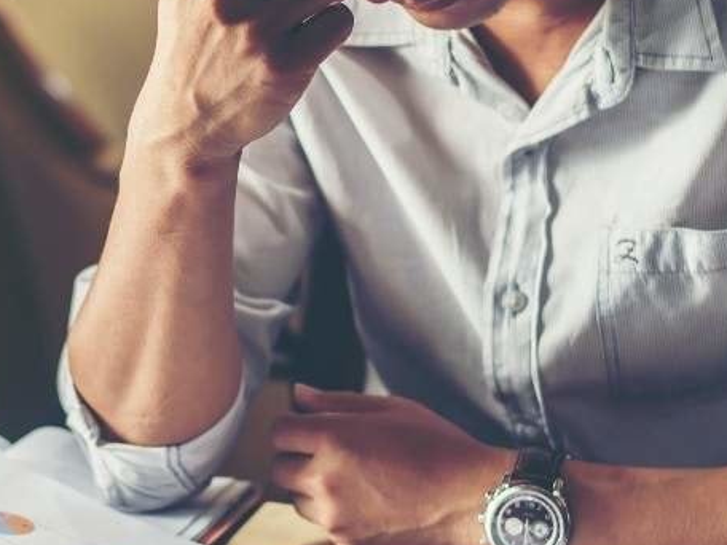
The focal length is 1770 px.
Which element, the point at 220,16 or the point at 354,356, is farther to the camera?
the point at 354,356

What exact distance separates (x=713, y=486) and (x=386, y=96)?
0.41m

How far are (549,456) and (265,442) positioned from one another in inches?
25.7

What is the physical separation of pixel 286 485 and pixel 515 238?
0.28 m

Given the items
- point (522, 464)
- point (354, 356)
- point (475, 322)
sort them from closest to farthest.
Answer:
point (522, 464), point (475, 322), point (354, 356)

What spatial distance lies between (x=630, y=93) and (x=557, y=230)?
0.11 m

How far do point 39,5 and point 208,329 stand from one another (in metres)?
1.85

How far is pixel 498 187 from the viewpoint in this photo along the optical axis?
53.0 inches

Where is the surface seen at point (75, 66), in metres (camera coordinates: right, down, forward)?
(-0.49, -0.35, 3.00)

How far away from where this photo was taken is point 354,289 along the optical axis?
1.44 meters

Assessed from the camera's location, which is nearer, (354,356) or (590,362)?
(590,362)

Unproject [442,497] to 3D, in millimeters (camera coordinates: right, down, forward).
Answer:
(49, 143, 1142)

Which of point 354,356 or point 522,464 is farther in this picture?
point 354,356

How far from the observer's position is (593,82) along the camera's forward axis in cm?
127

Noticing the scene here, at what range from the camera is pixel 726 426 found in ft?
4.50

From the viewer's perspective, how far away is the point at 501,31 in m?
1.34

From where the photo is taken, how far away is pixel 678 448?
138cm

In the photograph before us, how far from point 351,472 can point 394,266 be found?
28cm

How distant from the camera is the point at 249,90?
1157 millimetres

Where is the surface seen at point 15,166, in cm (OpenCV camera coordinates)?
(-55, -17, 274)

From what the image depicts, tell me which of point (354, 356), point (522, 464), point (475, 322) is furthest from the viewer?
point (354, 356)

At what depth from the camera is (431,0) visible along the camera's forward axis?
118cm

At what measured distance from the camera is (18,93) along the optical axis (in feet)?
9.00
